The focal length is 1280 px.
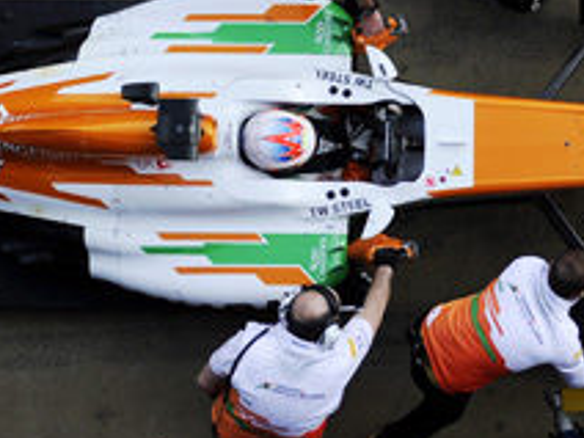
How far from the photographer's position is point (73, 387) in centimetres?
628

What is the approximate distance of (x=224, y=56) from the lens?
5.67 m

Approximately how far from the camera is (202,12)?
5.80 meters

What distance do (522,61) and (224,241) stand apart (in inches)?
73.1

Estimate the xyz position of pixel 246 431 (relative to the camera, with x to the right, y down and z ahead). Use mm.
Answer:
(-188, 891, 5444)

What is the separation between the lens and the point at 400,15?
641 centimetres

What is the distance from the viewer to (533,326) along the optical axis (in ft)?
17.2

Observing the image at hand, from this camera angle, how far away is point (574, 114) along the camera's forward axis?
214 inches

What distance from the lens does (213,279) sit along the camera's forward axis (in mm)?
5614

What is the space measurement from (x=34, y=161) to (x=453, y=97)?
184 cm

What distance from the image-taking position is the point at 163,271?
222 inches

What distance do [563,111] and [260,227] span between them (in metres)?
1.39

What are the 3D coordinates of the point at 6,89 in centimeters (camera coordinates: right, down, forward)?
(-125, -57, 570)

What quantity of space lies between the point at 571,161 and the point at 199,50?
5.56 feet

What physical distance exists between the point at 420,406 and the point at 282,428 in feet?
2.41

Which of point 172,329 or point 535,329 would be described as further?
point 172,329

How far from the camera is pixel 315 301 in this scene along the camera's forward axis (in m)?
4.97

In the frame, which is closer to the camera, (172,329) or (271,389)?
(271,389)

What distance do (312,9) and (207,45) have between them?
0.50 m

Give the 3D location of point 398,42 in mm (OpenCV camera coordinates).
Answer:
(534, -886, 6403)

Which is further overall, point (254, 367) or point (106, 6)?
point (106, 6)
